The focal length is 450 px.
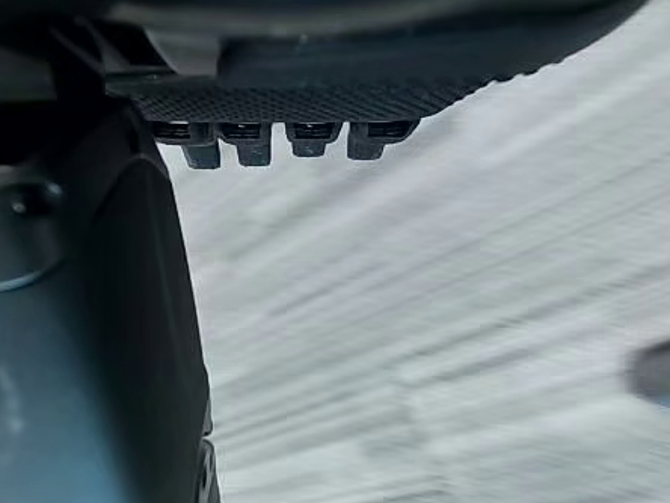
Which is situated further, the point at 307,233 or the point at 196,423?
the point at 307,233

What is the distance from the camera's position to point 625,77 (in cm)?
55.8

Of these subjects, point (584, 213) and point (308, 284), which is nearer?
point (584, 213)

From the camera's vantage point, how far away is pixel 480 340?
2.036 feet

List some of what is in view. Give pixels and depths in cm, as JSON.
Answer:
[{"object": "thumbs", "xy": [61, 390], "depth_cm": 4.9}]

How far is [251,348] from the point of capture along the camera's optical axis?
0.820m

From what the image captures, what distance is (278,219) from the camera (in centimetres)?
81.4

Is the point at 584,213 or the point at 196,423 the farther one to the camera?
the point at 584,213

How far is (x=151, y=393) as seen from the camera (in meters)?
0.058

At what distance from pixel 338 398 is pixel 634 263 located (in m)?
0.436

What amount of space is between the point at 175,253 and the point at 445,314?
0.613 meters

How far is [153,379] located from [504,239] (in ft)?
1.990

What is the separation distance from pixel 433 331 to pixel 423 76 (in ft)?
2.025

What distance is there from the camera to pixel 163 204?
6.3 cm

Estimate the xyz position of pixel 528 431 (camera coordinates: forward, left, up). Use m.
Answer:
(0.583, -0.239, -0.223)

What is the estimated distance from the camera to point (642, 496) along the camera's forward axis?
0.518m

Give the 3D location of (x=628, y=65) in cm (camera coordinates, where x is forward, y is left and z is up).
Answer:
(55.8, -33.7, 21.4)

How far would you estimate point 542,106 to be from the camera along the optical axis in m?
0.601
